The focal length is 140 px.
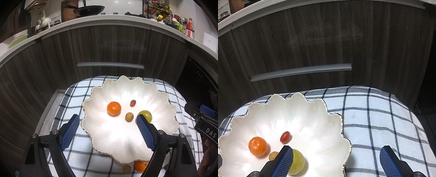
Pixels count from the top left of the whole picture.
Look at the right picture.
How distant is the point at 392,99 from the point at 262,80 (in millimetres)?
687

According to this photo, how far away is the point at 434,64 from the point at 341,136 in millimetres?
587

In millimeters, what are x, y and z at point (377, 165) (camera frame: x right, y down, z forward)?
(93, 139, 210)

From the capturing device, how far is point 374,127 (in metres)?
0.280

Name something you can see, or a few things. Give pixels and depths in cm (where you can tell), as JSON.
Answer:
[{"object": "small brown fruit", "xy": [273, 155]}, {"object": "orange mandarin", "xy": [258, 146], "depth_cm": 24.2}, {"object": "green fruit", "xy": [297, 161], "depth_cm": 20.3}, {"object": "small red fruit", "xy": [285, 137], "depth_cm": 27.1}, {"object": "cloth", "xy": [378, 129], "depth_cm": 27.4}]

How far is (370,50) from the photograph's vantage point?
604mm

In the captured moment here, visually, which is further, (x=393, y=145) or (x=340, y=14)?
(x=340, y=14)

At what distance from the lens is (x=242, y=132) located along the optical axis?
0.895 feet

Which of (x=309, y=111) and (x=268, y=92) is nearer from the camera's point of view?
(x=309, y=111)

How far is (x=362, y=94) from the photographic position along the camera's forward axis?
1.233 ft

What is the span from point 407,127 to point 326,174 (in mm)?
205

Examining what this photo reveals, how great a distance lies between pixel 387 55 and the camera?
1.993 feet

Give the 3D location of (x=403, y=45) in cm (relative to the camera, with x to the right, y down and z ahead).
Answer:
(35.6, -22.3, 55.9)

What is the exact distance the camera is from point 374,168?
0.677 feet

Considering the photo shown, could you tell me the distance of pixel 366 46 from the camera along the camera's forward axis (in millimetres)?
594

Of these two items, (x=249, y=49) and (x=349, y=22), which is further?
(x=249, y=49)

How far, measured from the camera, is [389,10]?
0.473m

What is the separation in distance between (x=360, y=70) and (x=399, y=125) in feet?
1.440
